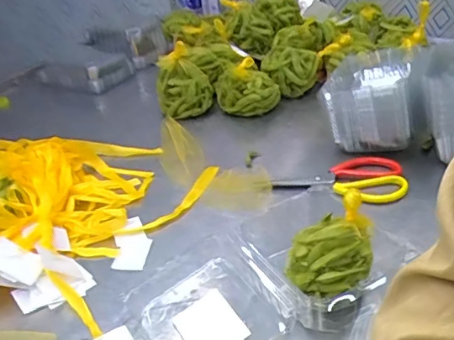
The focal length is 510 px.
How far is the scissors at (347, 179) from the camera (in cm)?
78.2
